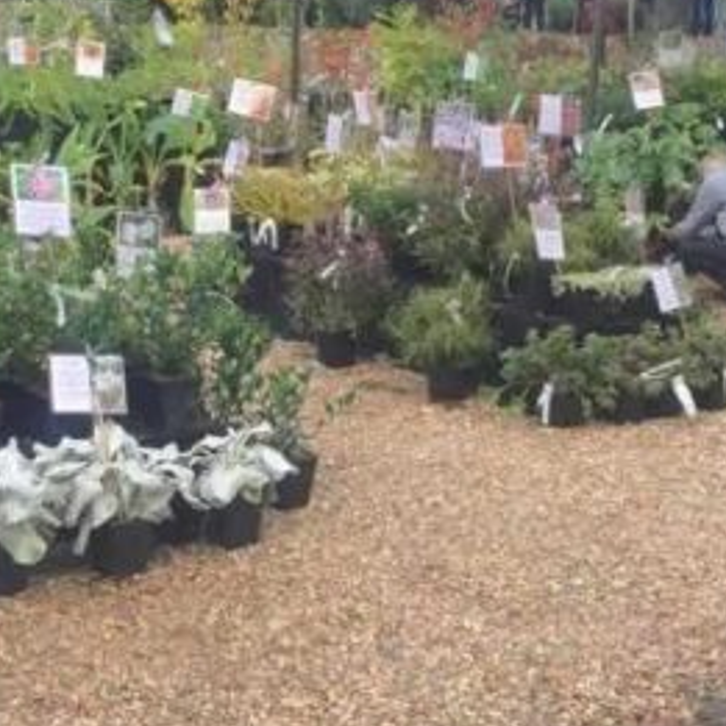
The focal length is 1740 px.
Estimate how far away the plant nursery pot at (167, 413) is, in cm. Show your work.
Opposite edges: (128, 416), (205, 416)
Physical size ≈ 21.4 cm
Size in the image = 205 − 128 = 77 px
Depth = focal length × physical size ÷ size in the image = 1740 × 21.4 ÷ 77 = 483.6 cm
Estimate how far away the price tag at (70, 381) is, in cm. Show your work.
Opposite edges: (70, 353), (70, 414)
Physical size ≈ 15.1 cm
Size in the image = 414 − 353 = 61 px
Depth = focal length × physical size ÷ size in the image = 1740 × 15.1 ÷ 61 = 430.7 cm
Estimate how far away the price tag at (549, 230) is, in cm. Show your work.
Opposite edges: (545, 196), (552, 263)
Physical size ≈ 24.5 cm
Size in the image = √((552 − 545)² + (263 − 196)²) = 67 px
Depth = focal length × physical size ÷ size in the image = 1740 × 24.5 ÷ 67 = 636.3 cm
